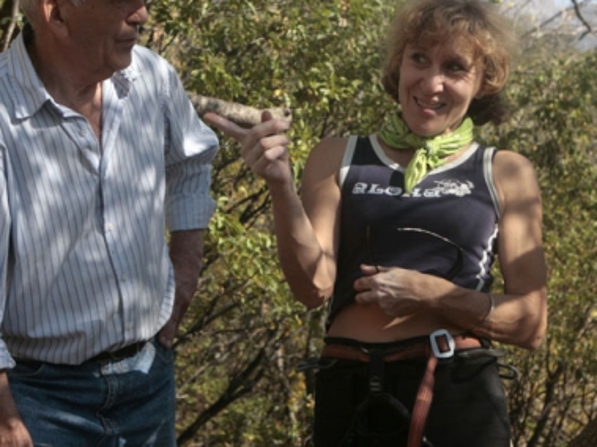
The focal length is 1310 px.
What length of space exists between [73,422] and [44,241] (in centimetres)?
36

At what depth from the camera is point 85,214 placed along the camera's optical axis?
101 inches

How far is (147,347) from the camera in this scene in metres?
2.73

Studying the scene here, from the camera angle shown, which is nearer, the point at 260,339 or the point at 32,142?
the point at 32,142

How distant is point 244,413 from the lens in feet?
31.4

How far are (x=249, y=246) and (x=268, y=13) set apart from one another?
1566mm

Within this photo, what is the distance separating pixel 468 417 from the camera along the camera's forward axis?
2816 millimetres

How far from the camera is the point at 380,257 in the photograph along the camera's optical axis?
293 centimetres

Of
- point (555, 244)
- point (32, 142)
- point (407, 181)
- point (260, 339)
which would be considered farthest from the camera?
point (260, 339)

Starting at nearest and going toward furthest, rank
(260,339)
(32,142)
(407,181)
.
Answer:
(32,142) → (407,181) → (260,339)

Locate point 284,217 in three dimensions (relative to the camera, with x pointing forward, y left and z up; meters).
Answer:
(2.82, 0.03, 0.01)

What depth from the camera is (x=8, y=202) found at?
8.09 feet

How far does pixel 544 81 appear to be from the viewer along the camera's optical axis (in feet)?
30.3

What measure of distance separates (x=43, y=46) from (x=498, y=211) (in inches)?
42.8

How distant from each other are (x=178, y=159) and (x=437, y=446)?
850 mm

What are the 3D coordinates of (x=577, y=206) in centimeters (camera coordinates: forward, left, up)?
(871, -187, 11)

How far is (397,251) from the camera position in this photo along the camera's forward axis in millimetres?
2934

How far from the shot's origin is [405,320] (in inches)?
114

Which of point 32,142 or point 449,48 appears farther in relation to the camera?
point 449,48

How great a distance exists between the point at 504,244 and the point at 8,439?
1.22 m

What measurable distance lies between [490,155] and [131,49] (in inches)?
36.5

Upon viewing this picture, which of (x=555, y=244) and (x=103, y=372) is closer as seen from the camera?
(x=103, y=372)

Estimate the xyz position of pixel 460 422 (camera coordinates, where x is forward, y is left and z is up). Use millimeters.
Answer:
(2807, -349, -428)
